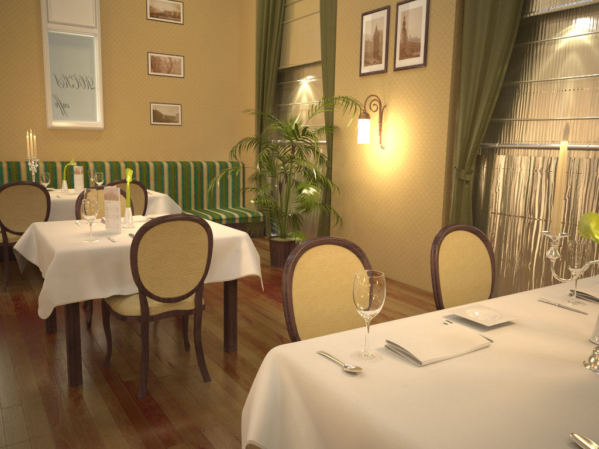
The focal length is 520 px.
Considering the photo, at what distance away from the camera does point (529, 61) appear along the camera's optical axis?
4.02 meters

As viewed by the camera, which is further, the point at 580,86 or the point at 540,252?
the point at 540,252

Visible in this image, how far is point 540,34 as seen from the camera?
12.9ft

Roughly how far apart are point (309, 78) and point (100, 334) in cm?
424

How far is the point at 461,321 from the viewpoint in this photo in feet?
5.51

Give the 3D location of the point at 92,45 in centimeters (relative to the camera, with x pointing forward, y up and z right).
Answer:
(656, 226, -262)

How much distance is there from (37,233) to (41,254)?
0.80 ft

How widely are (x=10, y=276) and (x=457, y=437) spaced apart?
16.3 ft

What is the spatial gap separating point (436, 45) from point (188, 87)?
390 centimetres

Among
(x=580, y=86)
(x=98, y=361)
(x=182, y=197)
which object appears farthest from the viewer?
(x=182, y=197)

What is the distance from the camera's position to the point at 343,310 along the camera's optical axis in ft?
6.65

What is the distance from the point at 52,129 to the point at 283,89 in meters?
2.99

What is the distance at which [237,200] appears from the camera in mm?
7691

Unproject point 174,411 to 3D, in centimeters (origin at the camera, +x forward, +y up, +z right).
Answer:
(254, -92, -61)

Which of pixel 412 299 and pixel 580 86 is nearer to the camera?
pixel 580 86

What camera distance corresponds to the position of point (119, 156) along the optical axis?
6.87 metres

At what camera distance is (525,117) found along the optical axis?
4.08m

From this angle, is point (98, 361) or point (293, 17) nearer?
point (98, 361)

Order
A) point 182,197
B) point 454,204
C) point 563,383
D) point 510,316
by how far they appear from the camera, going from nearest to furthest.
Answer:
point 563,383 < point 510,316 < point 454,204 < point 182,197

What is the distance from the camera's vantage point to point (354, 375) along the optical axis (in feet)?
4.17

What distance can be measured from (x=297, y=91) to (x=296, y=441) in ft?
19.5

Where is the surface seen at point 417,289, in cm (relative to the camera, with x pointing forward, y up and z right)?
(481, -60, 109)

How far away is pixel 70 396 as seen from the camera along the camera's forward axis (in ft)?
8.78
